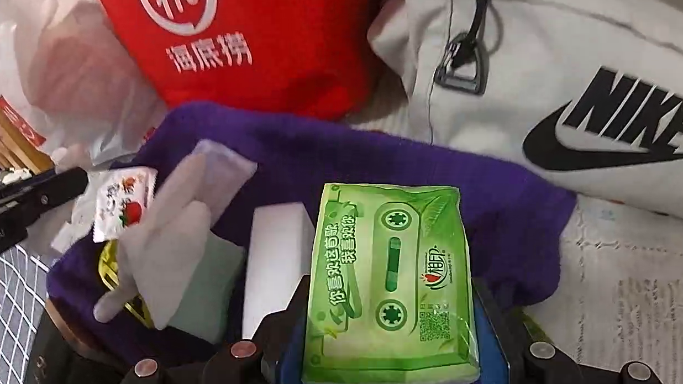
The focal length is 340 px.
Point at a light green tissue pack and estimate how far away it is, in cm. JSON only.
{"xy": [390, 321], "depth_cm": 9.6}
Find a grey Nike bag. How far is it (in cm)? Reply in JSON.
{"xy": [537, 42], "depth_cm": 16.5}
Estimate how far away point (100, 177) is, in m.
0.220
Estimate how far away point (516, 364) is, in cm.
7.1
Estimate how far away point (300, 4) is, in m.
0.189
